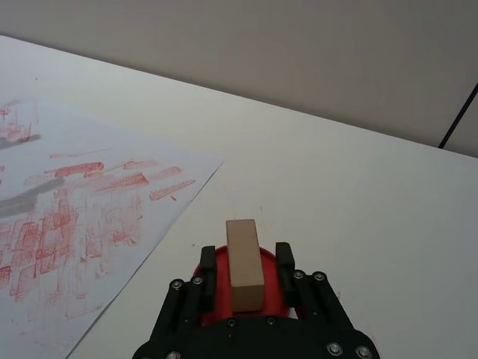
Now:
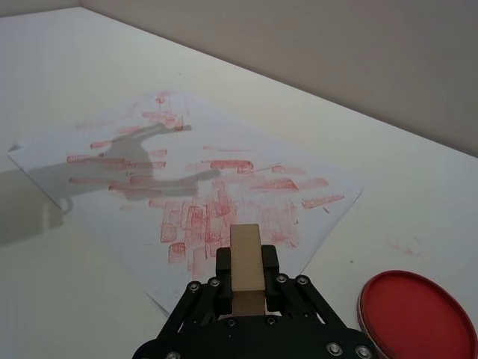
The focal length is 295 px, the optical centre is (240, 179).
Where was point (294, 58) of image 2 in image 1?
[157, 45]
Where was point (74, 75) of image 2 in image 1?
out of view
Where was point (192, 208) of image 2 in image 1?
[26, 225]
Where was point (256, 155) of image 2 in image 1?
[108, 154]
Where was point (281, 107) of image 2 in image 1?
[144, 98]
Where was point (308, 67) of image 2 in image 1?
[172, 53]
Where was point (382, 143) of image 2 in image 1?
[243, 119]
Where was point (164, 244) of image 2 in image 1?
out of view
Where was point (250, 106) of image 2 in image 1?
[110, 103]
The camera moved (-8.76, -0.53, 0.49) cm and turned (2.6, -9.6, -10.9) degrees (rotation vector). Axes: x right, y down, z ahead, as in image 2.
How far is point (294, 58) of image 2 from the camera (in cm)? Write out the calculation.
Same point in image 1: (157, 45)
Lens distortion: small
Without the rotation = (157, 45) rotated by (-2.6, 9.6, 10.9) degrees = (233, 56)
Disparity in x = 233 − 294 = -61 px
Pixels from centre = 233 − 240 = -7 px
Depth = (focal length × move right − pixels from centre × move ahead) ÷ disparity = (295 × (-8.76) − (-7) × 0.49) ÷ (-61) = (-2584.2 − (-3.43)) ÷ (-61) = -2580.77 ÷ (-61) = 42.3 cm
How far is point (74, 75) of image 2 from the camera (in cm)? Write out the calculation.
Same point in image 1: out of view, so can't triangulate
Estimated depth ≈ 39.3 cm
